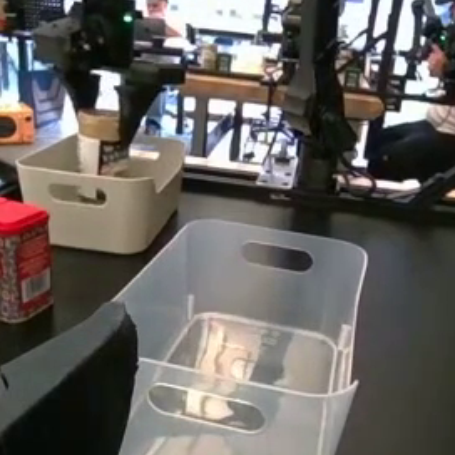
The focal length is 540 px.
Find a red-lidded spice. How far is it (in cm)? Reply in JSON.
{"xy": [4, 223], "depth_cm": 40.7}
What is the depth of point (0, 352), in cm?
39.8
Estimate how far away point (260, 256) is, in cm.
45.9
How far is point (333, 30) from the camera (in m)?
0.65
